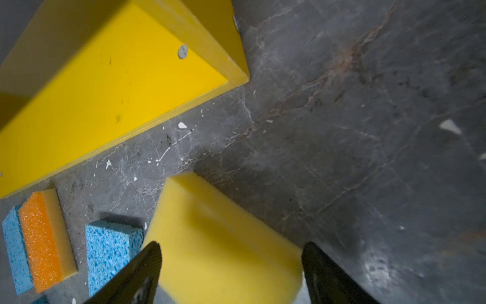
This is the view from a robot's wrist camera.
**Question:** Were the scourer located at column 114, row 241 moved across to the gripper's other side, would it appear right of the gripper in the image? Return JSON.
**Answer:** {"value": "yes"}

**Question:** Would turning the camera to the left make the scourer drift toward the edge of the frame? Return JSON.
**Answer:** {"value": "no"}

